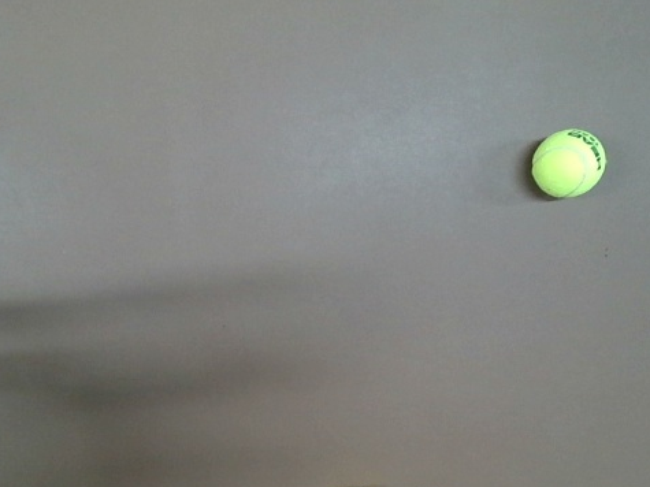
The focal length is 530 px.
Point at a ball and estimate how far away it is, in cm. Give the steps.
Location: (569, 162)
Edges: (569, 129), (569, 197)
Size in pixels = 197 - 129 = 68 px
True size: about 6.6 cm
Distance = focal length * true size / size in pixels = 530 * 6.6 / 68 = 51.4 cm
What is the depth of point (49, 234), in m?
0.595
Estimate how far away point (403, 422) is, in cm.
62.2
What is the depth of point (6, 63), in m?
0.562
